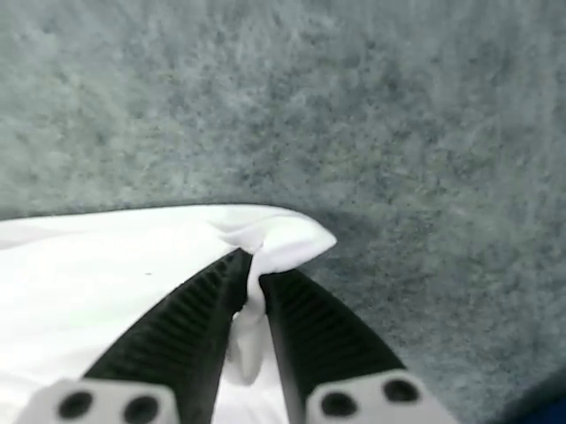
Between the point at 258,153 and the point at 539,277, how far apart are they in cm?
9.2

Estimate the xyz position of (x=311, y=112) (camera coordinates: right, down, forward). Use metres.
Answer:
(0.008, -0.023, 0.098)

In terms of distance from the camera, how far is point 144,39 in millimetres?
88

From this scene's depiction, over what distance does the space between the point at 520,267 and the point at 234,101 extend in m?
0.095

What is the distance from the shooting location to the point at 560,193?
10.6 centimetres

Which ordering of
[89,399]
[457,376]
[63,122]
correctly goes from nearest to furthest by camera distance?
1. [89,399]
2. [63,122]
3. [457,376]

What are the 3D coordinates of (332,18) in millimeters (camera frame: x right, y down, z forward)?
(12, -41, 88)

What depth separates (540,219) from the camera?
110 mm

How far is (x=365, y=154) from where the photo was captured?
0.103 m

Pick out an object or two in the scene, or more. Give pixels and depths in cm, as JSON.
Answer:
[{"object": "white shirt", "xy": [116, 266], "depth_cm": 11.7}]

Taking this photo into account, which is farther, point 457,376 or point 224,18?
point 457,376

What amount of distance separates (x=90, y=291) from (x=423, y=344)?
10.5 centimetres

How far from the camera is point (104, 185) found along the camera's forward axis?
107 millimetres

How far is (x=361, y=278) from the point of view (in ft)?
0.397

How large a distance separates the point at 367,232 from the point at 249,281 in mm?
37

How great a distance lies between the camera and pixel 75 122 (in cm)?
9.8

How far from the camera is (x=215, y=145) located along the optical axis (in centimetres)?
10.2

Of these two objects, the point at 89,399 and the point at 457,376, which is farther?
the point at 457,376
